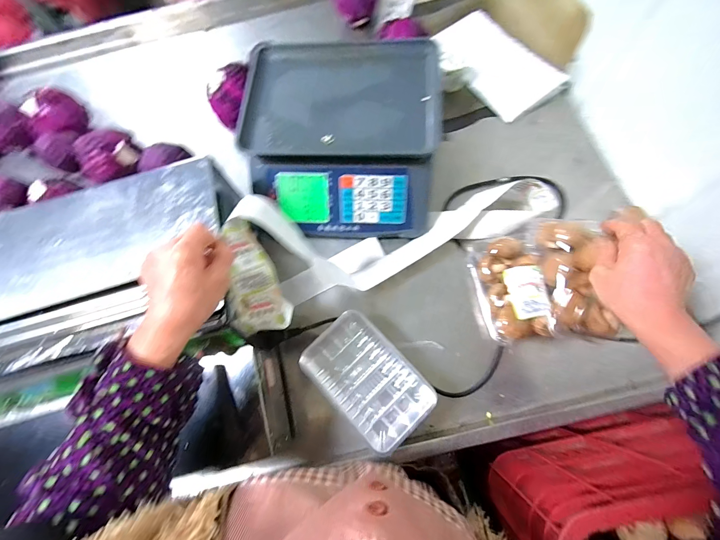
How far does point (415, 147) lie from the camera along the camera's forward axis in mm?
487

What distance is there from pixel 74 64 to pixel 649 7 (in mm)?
1223

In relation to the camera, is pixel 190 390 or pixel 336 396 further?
pixel 336 396

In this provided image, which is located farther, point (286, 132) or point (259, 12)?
point (259, 12)

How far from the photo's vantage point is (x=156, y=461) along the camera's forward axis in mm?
281

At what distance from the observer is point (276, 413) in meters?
0.444

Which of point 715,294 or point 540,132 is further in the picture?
point 540,132

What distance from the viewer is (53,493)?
0.779ft

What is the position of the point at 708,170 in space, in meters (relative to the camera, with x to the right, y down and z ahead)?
(0.493, -0.140, 0.432)

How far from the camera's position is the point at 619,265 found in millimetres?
304

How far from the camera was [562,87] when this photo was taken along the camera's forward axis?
0.610 m

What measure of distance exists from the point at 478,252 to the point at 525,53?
1.523 feet

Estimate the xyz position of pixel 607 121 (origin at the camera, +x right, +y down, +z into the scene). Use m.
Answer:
(0.451, -0.271, 0.559)

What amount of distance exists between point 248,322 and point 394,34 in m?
0.590

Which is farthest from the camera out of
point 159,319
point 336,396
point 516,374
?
point 516,374

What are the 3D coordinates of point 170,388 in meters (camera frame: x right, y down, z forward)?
(-0.171, 0.107, 0.276)

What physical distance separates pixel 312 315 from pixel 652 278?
46.0 cm

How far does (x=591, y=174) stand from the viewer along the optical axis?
1.931 ft

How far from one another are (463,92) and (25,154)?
3.193 feet

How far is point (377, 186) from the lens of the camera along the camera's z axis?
52.0 cm

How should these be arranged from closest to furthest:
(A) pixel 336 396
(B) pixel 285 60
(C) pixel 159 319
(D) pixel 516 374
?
(C) pixel 159 319
(A) pixel 336 396
(D) pixel 516 374
(B) pixel 285 60

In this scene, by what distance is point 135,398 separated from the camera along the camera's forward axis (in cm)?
25.8

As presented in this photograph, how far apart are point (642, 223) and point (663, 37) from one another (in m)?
0.351
